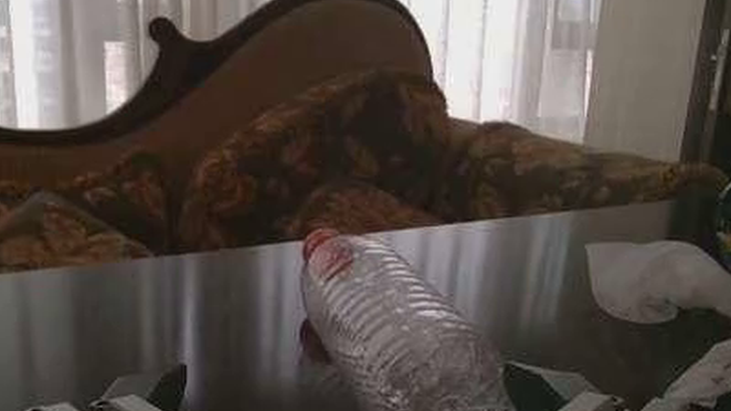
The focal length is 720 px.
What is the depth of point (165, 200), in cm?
158.6
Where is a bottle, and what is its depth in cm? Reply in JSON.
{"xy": [423, 369], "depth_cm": 29.2}
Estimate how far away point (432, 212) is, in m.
1.774
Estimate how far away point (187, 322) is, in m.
0.435
